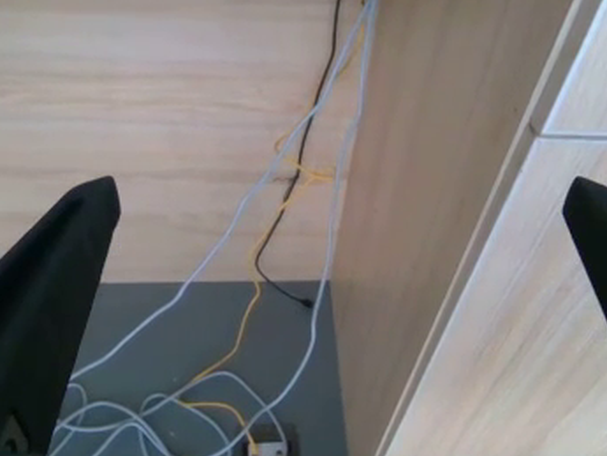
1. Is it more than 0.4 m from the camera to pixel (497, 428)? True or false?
true
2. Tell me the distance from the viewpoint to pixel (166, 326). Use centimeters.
119.2 cm
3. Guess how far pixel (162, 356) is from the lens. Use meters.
1.154 m
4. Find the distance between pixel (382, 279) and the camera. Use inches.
32.1 in
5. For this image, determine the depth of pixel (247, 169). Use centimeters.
105.3 cm
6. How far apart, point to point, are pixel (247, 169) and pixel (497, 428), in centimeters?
57.3 cm
